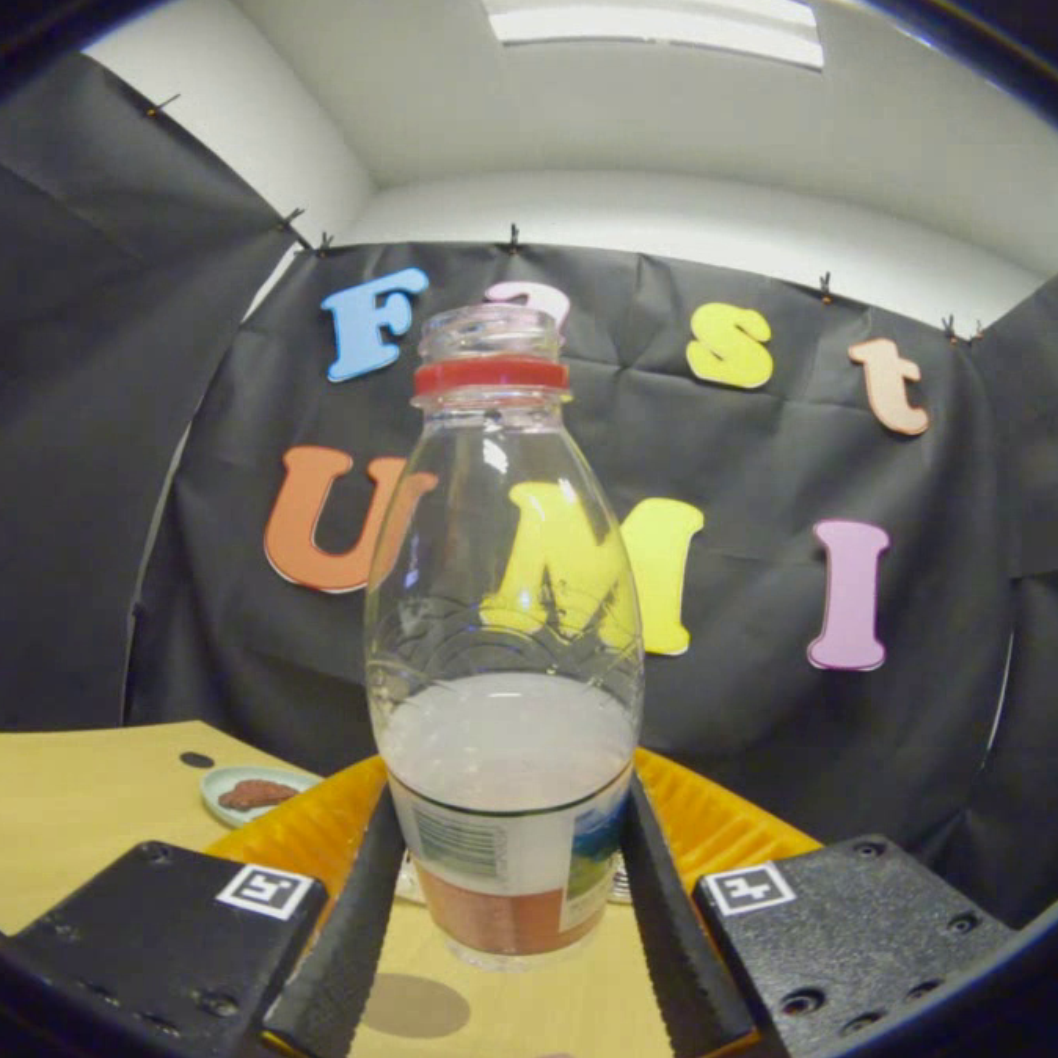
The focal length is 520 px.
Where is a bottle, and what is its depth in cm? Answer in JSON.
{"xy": [498, 614], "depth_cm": 9.2}
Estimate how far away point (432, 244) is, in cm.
118.7
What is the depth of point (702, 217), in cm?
124.8
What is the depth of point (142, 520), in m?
0.941
